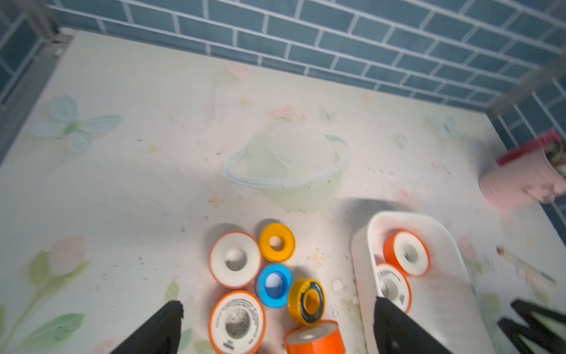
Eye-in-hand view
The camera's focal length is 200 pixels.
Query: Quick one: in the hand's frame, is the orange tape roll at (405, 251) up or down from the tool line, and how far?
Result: down 15.4 cm
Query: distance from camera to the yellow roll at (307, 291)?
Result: 27.0 cm
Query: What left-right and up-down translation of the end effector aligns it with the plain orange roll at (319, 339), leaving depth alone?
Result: right 4.9 cm / down 15.9 cm
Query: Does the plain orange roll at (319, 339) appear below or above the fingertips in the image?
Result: below
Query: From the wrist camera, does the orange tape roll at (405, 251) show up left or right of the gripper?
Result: right
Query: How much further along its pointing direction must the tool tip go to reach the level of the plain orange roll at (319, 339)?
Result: 6.8 cm
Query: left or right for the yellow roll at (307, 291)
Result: right
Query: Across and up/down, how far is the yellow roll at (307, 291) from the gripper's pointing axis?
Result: right 4.2 cm / down 15.0 cm
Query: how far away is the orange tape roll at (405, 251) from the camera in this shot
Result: 34.0 cm
